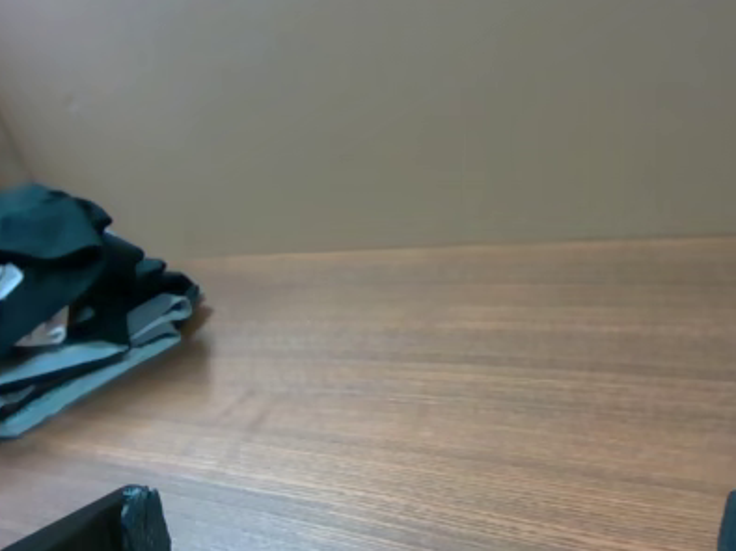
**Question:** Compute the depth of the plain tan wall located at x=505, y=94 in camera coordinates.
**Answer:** 0.574 metres.

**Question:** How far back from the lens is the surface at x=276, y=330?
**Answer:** 0.615 metres.

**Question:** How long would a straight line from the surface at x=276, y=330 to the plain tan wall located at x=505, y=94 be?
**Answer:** 0.322 metres.

